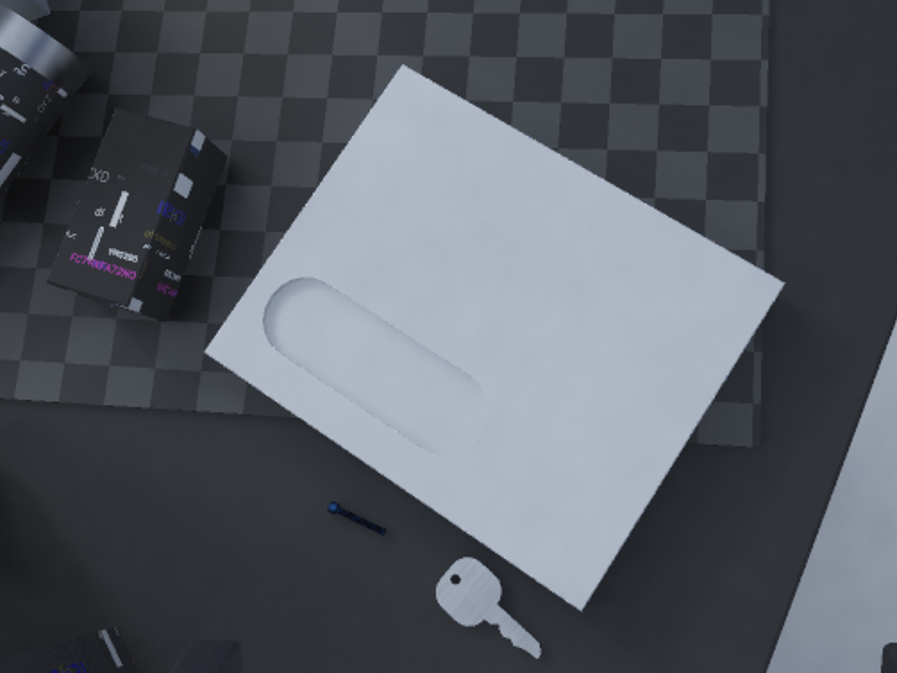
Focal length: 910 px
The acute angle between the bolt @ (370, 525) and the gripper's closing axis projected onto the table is 24 degrees.
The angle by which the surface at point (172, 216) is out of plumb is 1 degree.
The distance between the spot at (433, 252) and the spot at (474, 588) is 5 in.
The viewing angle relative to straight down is 14 degrees.
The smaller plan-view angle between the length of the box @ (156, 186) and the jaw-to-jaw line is 73 degrees.
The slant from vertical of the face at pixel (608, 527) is 90 degrees.
